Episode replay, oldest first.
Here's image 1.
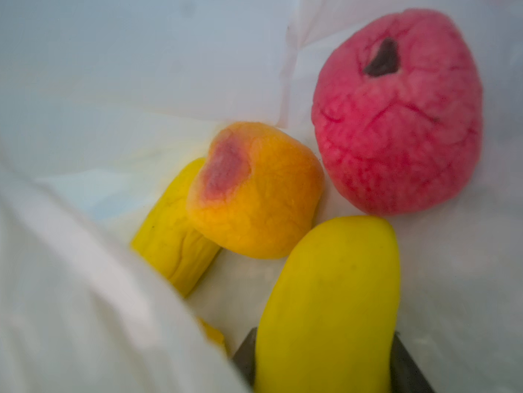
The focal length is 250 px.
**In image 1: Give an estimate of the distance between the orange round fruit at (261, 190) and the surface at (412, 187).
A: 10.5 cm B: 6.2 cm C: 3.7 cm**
B

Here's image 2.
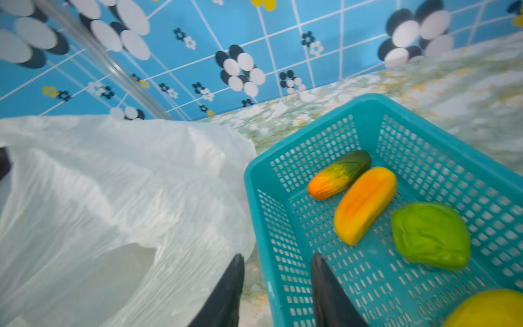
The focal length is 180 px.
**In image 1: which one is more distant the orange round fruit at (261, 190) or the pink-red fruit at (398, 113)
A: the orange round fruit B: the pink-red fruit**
A

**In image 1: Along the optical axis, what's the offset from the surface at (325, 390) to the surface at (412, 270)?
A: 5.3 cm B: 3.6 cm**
B

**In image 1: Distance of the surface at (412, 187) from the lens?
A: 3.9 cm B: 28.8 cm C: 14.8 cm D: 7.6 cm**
D

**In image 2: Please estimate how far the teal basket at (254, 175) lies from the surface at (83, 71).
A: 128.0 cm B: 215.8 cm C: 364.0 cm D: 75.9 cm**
D

